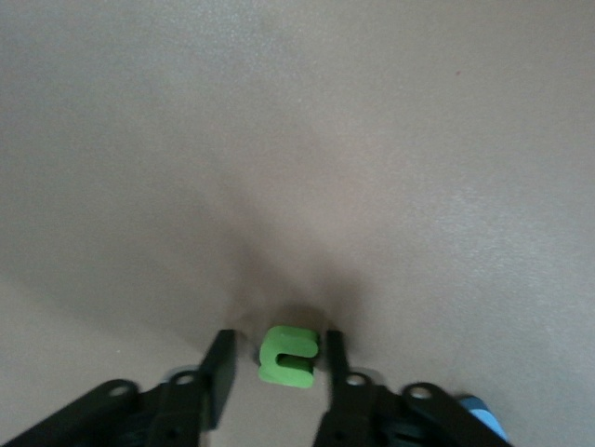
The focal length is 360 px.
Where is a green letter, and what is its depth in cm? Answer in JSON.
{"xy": [289, 355], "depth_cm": 15.5}
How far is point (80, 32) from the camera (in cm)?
13.9
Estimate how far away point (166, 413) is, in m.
0.093
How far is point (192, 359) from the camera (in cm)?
16.1
